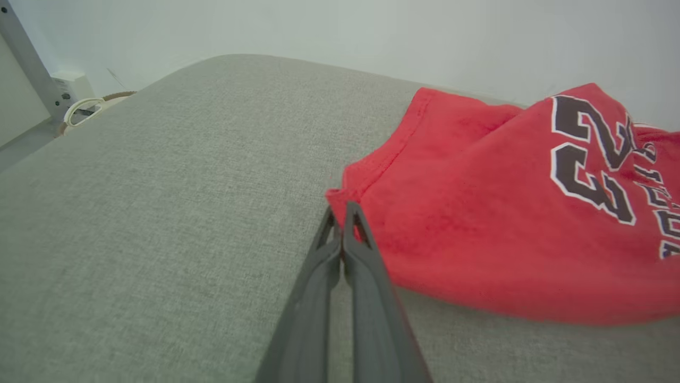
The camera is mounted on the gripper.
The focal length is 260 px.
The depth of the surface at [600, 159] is seventeen centimetres.
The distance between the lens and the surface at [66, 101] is sixty-two centimetres.
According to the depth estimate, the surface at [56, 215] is fifteen centimetres from the camera.
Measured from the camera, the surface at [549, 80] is forty-seven centimetres away.
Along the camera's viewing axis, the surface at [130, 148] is twenty centimetres out.
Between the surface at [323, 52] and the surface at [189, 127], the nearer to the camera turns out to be the surface at [189, 127].
